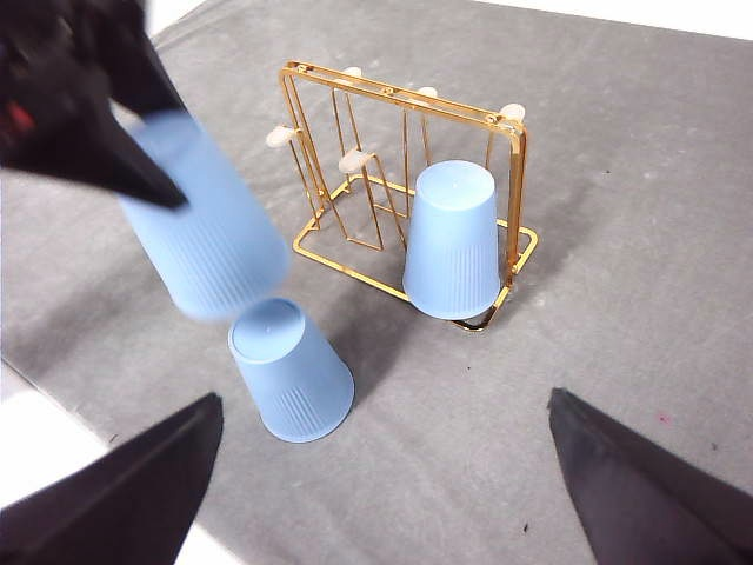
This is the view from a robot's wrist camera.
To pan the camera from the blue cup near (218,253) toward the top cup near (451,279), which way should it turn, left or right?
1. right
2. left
1.

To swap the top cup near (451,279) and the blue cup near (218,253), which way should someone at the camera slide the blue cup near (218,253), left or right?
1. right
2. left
1.

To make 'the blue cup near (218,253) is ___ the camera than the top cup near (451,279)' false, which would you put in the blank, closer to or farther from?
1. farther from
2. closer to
1.

